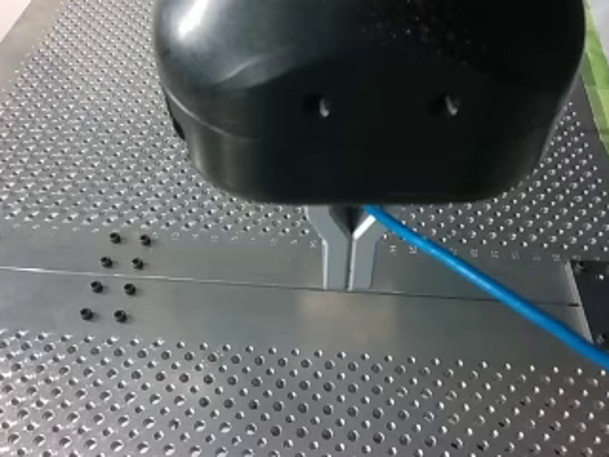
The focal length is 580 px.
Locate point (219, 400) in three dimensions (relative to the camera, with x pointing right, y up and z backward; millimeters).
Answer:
(-68, -139, -464)

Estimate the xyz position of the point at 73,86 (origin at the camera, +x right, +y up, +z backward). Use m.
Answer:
(-0.295, 0.181, -0.747)

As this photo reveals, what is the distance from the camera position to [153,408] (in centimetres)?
45.8

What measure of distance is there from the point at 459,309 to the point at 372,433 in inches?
5.79

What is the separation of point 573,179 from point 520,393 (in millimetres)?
284

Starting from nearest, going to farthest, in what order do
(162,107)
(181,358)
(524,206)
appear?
1. (181,358)
2. (524,206)
3. (162,107)

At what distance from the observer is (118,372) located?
479 mm

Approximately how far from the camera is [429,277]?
1.812ft

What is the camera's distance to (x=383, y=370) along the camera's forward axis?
19.07 inches

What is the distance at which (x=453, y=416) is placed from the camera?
46.3cm

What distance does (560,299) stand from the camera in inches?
21.14

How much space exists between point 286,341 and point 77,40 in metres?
0.57

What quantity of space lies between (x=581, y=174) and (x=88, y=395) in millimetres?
556

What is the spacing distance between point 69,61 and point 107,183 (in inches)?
9.96

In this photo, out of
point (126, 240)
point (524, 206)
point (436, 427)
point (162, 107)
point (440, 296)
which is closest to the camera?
point (436, 427)

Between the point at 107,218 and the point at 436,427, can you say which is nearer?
the point at 436,427

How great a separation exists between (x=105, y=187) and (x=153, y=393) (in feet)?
0.84

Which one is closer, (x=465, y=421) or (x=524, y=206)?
(x=465, y=421)

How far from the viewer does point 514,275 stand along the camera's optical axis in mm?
556

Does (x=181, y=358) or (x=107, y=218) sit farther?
(x=107, y=218)

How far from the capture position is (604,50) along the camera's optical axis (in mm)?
827

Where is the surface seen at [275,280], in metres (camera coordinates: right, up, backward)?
(-0.028, -0.050, -0.545)

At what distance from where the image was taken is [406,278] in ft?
1.80
